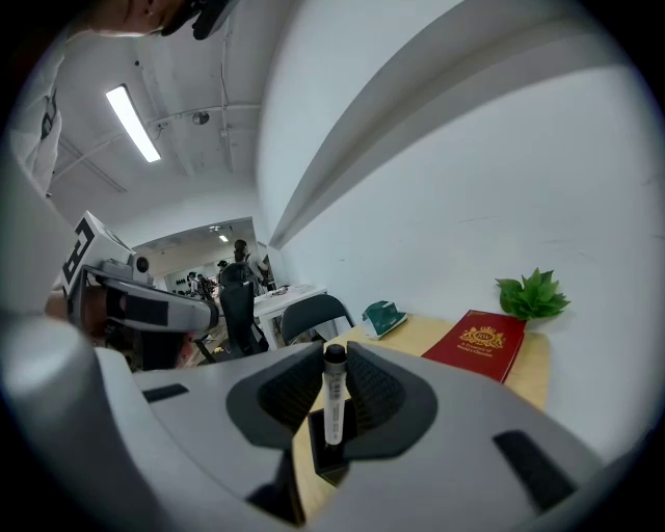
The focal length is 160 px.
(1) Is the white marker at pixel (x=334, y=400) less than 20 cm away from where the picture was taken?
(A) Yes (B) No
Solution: A
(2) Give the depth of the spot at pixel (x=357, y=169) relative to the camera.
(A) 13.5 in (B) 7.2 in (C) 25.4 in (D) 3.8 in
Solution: C
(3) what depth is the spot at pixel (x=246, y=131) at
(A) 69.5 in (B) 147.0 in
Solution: A
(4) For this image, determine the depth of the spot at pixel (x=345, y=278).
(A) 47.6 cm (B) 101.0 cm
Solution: B
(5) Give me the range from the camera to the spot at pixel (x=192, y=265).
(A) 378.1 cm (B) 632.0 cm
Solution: A
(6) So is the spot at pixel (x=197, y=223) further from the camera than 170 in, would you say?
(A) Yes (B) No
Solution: B
